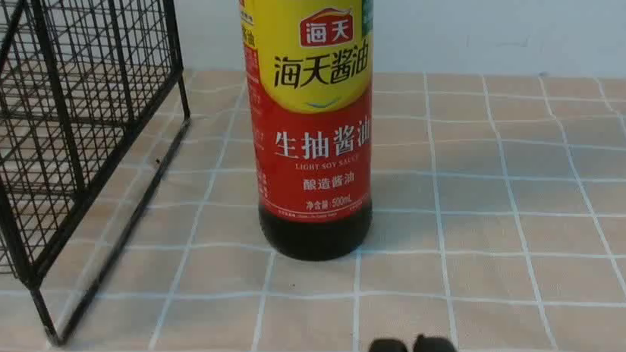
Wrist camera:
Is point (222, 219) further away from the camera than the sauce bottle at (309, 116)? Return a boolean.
true
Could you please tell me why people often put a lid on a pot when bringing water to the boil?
A lid traps heat and steam, so the water boils faster.
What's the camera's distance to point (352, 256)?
38 centimetres
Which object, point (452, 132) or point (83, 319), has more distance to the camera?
point (452, 132)
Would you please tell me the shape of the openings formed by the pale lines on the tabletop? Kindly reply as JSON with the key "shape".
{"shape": "roughly rectangular"}
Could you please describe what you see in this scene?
A bottle of light soy sauce with a red and yellow label stands on a beige surface marked with a grid of pale lines. To its left is part of a black wire mesh rack, and a plain pale wall is behind. Two small dark tips, probably the gripper's, show at the bottom edge.
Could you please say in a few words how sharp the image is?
Slightly soft, but mostly clear.
